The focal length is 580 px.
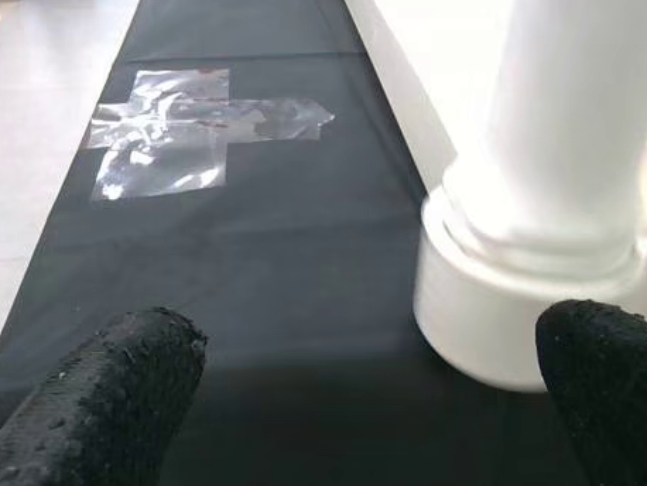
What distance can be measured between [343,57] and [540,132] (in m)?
0.283

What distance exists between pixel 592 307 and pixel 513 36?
2.66 inches

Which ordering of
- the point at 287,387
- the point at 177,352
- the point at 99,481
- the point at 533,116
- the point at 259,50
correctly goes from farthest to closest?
1. the point at 259,50
2. the point at 287,387
3. the point at 533,116
4. the point at 177,352
5. the point at 99,481

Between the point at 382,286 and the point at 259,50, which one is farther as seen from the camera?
the point at 259,50

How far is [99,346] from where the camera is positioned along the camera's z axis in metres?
0.078

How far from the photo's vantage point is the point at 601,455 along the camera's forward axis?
0.081 metres

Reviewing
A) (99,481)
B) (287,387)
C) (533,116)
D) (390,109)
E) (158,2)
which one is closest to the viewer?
(99,481)

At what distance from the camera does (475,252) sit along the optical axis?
0.154m

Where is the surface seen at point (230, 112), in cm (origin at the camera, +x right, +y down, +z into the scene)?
(-5.0, -7.0, 32.3)

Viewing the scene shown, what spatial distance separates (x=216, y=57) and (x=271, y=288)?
0.807ft

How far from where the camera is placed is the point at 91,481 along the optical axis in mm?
62

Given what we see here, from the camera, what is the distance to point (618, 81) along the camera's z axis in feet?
0.402

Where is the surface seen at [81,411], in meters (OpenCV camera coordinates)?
(-0.027, 0.019, 0.064)

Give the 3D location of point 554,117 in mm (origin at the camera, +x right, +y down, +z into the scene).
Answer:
(51, -27, 130)

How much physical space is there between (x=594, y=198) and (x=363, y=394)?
0.287 ft

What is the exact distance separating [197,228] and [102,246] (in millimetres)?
36

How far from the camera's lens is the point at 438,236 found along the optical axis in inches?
6.49

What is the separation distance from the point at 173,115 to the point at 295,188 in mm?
104

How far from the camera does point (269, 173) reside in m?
0.267

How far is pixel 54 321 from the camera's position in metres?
0.188

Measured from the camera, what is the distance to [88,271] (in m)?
0.208

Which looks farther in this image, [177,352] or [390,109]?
[390,109]

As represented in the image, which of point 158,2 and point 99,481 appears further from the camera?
point 158,2
